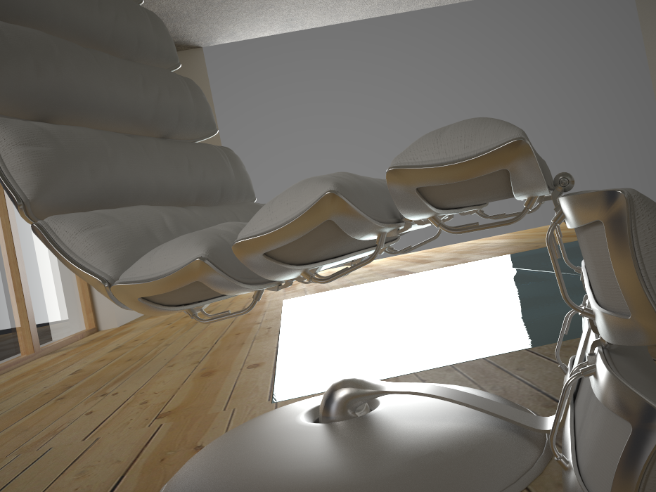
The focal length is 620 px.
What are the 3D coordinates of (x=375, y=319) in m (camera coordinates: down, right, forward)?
(0.25, 0.16, 2.15)

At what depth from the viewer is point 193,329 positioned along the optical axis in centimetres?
301

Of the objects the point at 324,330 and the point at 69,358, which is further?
the point at 69,358

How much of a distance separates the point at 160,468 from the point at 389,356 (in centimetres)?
65

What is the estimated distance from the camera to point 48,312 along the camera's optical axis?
342cm

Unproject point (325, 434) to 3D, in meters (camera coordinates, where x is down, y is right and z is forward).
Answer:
(0.24, 0.00, 0.80)

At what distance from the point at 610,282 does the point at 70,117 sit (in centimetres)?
74

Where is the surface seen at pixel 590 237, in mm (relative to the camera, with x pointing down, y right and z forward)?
(-7, 221, 525)

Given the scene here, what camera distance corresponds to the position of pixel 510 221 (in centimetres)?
61

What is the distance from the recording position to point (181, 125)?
1.12m

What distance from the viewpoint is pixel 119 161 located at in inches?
32.4

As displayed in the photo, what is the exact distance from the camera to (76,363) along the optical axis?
2.61 meters

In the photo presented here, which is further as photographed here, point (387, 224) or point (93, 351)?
point (93, 351)

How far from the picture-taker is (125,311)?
14.4 ft

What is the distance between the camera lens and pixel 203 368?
1849 millimetres

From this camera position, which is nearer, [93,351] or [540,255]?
[93,351]

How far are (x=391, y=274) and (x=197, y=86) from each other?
2.97m

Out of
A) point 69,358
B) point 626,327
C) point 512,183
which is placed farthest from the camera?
point 69,358

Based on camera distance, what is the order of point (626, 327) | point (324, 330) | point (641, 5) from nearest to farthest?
point (626, 327) < point (324, 330) < point (641, 5)

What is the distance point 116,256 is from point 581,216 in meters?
0.47

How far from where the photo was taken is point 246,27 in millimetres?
5943

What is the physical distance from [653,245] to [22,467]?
1.13 metres

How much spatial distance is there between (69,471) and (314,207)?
79 centimetres
